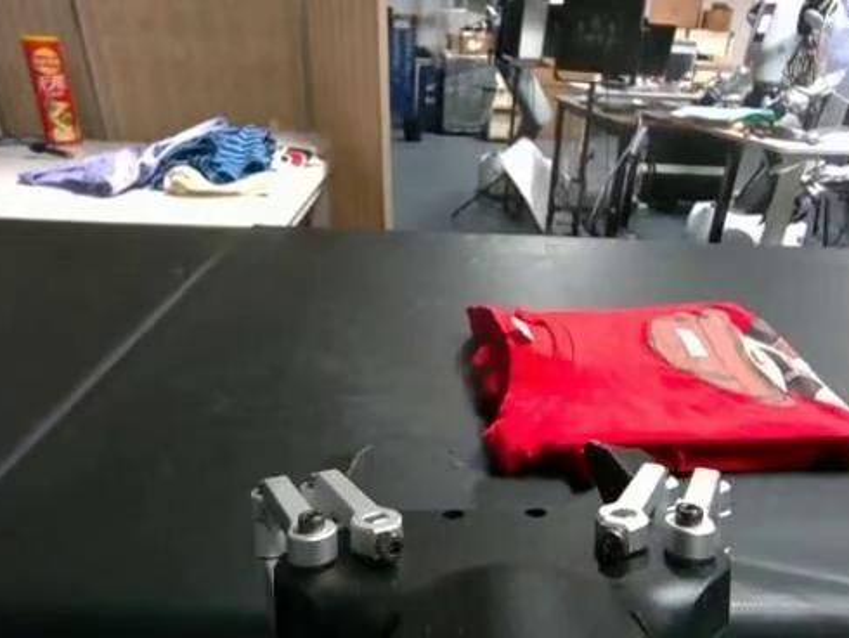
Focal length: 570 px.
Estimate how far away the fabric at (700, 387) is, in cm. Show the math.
True size ≈ 25.9 cm
Opposite edges: (480, 391), (825, 386)
Apparent size = √((825 - 480)² + (391 - 386)²) = 345 px
Distance from the camera = focal length · true size / apparent size = 570 · 25.9 / 345 = 42.8 cm
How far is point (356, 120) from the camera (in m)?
1.20
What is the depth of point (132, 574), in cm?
28.1
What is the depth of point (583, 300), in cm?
60.6
